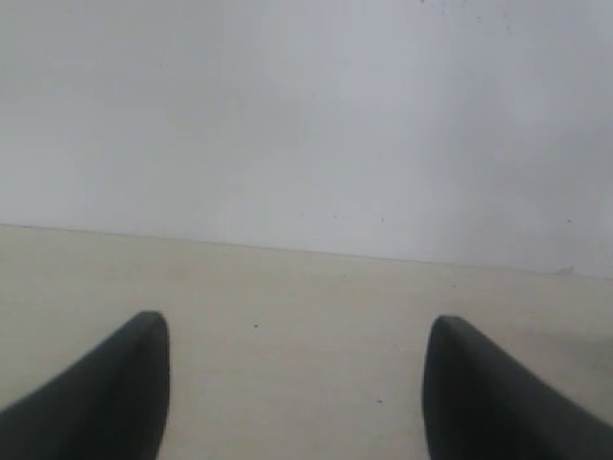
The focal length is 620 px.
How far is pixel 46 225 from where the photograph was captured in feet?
2.23

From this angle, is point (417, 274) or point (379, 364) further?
point (417, 274)

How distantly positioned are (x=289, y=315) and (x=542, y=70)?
354 mm

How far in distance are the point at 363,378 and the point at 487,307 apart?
195 mm

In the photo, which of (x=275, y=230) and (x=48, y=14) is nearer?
(x=48, y=14)

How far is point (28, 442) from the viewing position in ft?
0.23

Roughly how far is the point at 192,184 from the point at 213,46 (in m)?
0.15

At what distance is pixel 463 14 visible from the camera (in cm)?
60.2

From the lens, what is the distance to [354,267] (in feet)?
2.26

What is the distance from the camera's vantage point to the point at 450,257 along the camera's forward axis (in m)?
0.71

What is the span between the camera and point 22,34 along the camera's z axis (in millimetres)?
593

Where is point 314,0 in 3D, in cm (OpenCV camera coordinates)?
(0.7, -22.0, 59.0)

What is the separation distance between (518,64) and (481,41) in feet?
0.15

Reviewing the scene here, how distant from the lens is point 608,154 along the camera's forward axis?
0.67 m

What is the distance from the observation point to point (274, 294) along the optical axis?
2.019 ft

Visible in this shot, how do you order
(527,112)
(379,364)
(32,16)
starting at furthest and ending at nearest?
(527,112)
(32,16)
(379,364)

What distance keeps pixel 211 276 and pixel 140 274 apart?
70 millimetres

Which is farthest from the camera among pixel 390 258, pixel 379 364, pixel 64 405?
pixel 390 258

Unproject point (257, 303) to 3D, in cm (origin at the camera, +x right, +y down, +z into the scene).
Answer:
(-4.7, 7.1, 59.6)

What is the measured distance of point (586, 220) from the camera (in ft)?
2.31

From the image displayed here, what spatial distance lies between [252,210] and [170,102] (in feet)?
0.47

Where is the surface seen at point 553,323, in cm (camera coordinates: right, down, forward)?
(24.4, 9.2, 62.2)

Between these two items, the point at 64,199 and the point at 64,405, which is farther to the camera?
the point at 64,199
